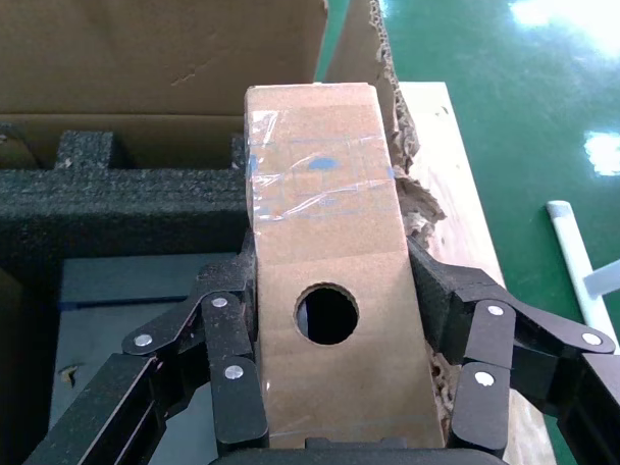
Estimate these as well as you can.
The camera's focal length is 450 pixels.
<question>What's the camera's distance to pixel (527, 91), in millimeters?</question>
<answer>1532 millimeters</answer>
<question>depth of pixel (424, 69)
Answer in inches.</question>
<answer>58.4 inches</answer>
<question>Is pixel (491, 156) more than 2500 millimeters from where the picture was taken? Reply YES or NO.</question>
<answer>NO</answer>
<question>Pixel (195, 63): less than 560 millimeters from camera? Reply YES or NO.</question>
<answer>YES</answer>
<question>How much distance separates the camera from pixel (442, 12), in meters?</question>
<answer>1.589 meters</answer>
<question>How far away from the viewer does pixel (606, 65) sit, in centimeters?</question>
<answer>165.0 centimeters</answer>
